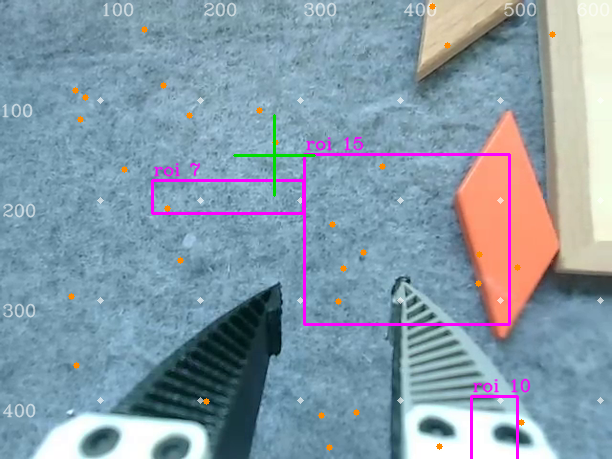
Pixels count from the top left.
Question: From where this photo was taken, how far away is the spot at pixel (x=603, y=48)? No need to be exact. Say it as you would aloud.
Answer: one hundred forty-seven millimetres

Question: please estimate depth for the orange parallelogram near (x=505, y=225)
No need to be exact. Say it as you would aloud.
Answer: one hundred thirty-five millimetres

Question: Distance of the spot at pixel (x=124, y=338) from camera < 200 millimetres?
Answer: yes

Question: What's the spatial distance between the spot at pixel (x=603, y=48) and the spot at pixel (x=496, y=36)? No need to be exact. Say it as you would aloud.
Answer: thirty-five millimetres

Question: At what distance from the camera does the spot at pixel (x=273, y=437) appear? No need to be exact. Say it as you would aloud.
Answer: one hundred forty-two millimetres

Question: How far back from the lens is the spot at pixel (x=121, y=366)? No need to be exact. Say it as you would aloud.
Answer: one hundred fifty-six millimetres

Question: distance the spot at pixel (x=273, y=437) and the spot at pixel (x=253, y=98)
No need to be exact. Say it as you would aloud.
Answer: one hundred twenty-three millimetres

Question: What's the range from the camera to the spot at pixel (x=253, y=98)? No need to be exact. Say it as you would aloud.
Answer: one hundred sixty-nine millimetres

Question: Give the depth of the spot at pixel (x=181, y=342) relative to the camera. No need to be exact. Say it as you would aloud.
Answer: one hundred fifty-five millimetres

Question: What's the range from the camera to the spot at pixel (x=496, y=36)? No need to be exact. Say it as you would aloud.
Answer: one hundred fifty-eight millimetres

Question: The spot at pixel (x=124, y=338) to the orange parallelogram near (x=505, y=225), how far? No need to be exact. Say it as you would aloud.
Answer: one hundred thirty-six millimetres

